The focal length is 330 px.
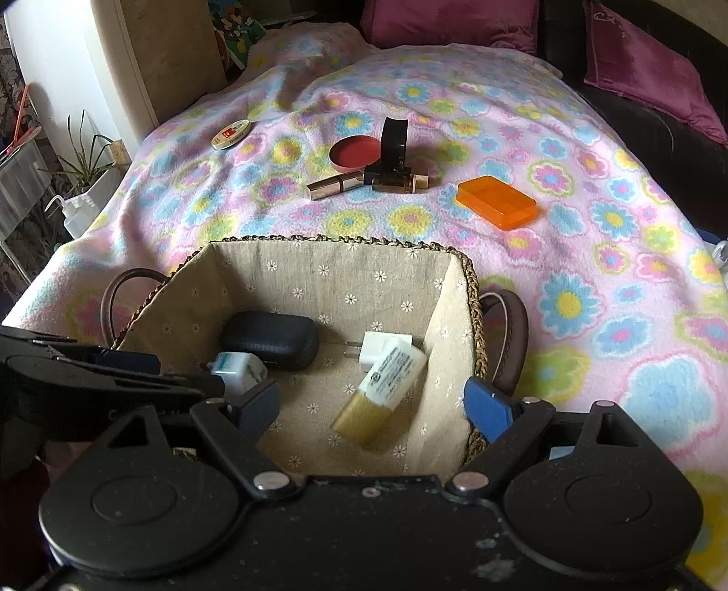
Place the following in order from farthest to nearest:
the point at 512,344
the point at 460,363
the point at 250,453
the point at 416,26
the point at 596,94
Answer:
the point at 416,26, the point at 596,94, the point at 460,363, the point at 512,344, the point at 250,453

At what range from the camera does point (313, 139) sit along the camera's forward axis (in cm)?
46.3

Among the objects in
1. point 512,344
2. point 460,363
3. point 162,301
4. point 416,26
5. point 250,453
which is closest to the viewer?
point 250,453

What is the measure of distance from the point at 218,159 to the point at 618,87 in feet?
3.881

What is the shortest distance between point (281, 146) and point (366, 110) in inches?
6.07

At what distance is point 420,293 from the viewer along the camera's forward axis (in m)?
0.265

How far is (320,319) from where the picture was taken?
0.296 m

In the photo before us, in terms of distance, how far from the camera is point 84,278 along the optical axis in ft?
0.749

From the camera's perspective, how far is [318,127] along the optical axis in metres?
0.467

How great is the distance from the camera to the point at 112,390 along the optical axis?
0.277 feet

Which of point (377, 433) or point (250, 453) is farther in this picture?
point (377, 433)

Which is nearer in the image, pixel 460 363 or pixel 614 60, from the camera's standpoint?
pixel 460 363

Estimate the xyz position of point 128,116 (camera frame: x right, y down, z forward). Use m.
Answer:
(-0.491, -0.369, 0.481)

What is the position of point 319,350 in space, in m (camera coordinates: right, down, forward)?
(-0.045, 0.044, 0.293)

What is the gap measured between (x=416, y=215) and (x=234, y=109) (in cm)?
45.3

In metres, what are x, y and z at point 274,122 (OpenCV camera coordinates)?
(-0.155, -0.283, 0.477)

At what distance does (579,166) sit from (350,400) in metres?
0.438

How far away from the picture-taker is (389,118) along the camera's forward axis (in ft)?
1.304

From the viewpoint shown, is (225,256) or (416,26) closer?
(225,256)

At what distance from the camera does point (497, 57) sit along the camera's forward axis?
78.3 cm

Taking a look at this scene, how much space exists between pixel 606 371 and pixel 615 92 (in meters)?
1.124

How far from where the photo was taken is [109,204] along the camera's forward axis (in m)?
0.451

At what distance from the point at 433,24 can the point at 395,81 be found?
628mm
